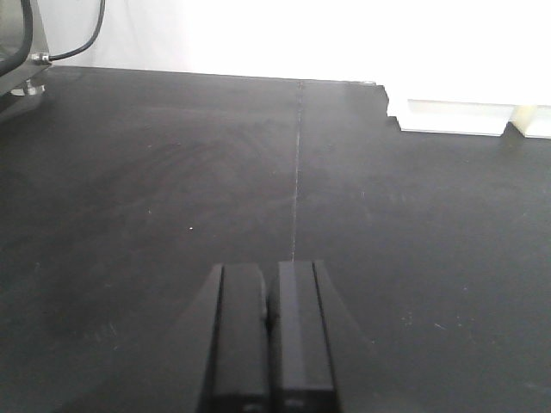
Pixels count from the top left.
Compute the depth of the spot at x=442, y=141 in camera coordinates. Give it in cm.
The spot at x=442, y=141 sits about 55.1 cm away.
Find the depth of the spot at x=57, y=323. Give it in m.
That's 0.295 m.
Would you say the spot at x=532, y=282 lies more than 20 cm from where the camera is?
Yes
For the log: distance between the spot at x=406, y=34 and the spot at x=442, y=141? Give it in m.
Somewhere around 0.245 m.
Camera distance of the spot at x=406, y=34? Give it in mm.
Estimated at 704 mm.
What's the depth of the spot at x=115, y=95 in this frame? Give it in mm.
The depth is 667 mm.
